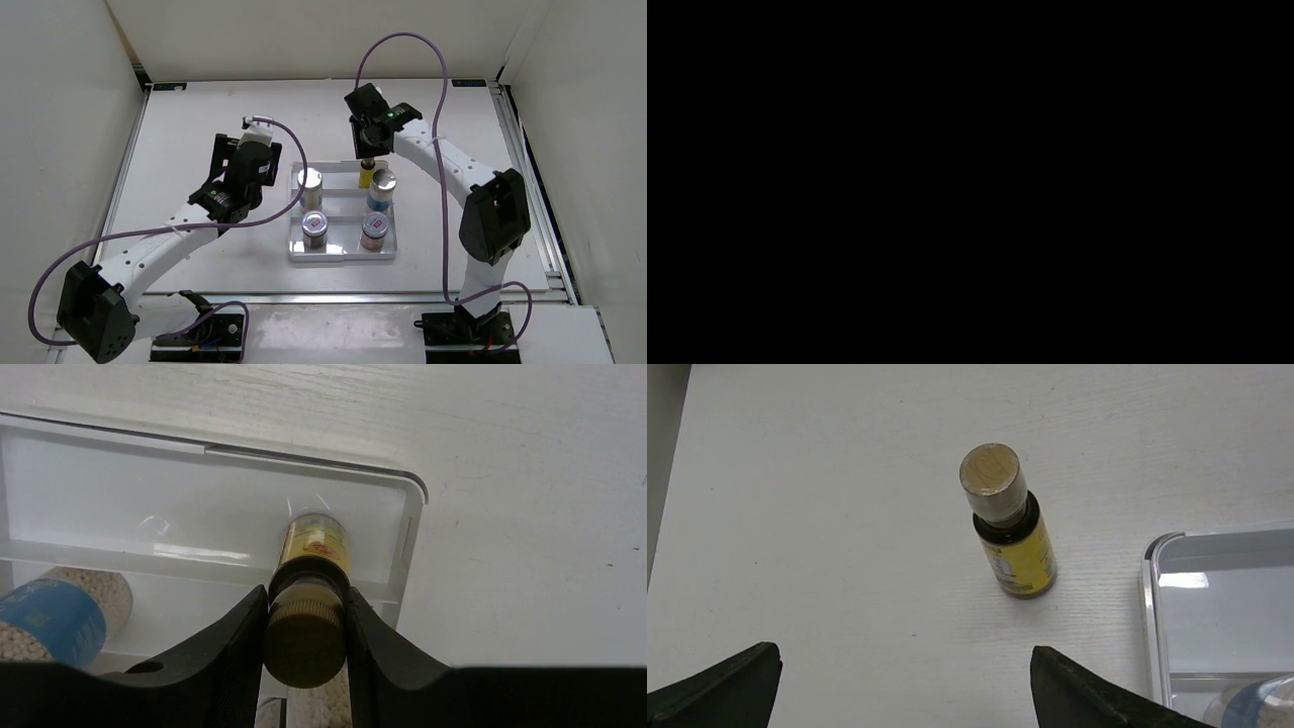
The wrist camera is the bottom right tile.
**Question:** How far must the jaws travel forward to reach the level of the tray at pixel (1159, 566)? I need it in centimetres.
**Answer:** 12.5

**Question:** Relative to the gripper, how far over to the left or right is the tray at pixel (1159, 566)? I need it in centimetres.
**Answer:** right 16.2

